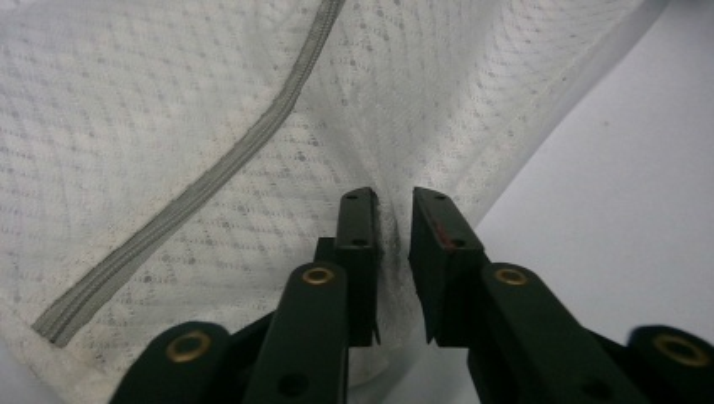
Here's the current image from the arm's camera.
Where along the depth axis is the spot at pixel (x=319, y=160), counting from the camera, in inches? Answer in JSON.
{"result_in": 4.5}
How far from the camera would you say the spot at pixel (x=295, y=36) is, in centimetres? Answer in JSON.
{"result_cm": 13.5}
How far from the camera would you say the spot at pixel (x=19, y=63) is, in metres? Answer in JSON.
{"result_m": 0.123}
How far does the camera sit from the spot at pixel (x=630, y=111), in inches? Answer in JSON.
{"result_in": 5.4}
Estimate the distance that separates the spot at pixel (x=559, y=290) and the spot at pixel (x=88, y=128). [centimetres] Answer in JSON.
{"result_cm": 15.8}
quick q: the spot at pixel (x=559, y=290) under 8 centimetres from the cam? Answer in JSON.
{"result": false}
